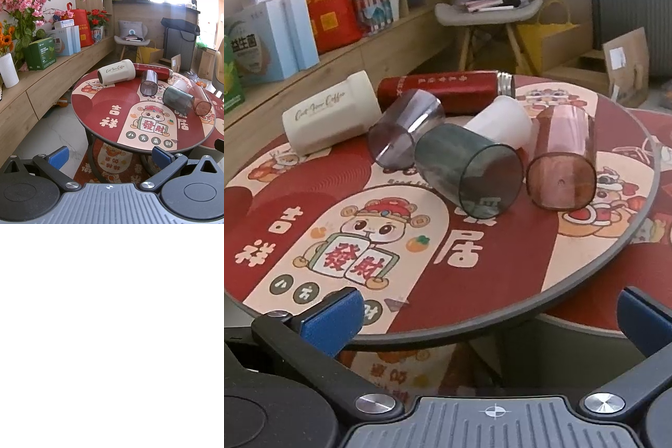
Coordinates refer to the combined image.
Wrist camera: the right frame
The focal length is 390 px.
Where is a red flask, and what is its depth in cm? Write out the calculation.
Pixel: (446, 88)
Edges: (445, 72), (446, 114)
Apparent span = sqrt((446 - 445)^2 + (114 - 72)^2) = 42 px
True span ≈ 6.0 cm
Distance from the camera = focal length * true span / apparent span = 390 * 6.0 / 42 = 55.7 cm
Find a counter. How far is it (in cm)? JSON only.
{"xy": [300, 199], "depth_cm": 40.7}
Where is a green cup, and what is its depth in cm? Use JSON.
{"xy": [470, 167], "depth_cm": 31.6}
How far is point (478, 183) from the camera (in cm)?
32.8
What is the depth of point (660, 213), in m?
0.408
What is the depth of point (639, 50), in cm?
145.7
